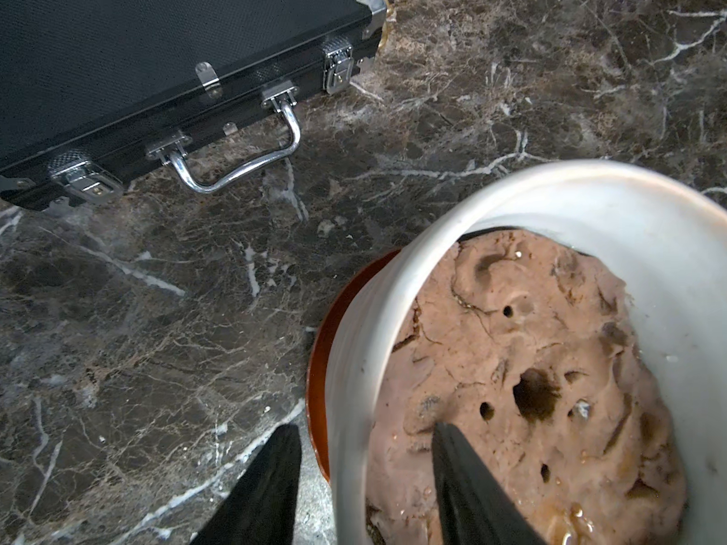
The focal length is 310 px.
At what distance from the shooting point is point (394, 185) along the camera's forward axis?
28.0 centimetres

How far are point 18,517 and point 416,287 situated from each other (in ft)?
1.013

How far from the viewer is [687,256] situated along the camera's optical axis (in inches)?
5.30

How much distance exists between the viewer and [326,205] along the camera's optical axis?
26.8 centimetres

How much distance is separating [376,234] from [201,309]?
154 mm

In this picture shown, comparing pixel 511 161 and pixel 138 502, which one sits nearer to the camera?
pixel 138 502

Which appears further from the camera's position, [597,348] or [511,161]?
[511,161]

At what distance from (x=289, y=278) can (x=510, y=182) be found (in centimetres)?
19.0

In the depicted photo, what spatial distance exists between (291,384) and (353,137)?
0.208 meters

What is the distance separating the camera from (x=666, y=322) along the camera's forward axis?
0.529 feet

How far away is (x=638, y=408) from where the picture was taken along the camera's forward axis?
16.9 centimetres

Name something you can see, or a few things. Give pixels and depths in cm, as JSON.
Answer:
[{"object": "flat black case", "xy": [125, 70], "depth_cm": 19.8}, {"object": "orange-brown saucer", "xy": [318, 358], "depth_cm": 22.8}, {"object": "lumpy brown mound", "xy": [527, 377], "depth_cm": 16.4}]

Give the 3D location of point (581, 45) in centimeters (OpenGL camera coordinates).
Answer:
(24.5, 24.0, -33.6)

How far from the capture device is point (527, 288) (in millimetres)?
164

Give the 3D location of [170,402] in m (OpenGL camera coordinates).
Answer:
(-0.144, -0.090, -0.231)

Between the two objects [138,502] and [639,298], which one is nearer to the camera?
[639,298]

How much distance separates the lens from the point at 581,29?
0.338 metres

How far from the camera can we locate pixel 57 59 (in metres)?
0.192
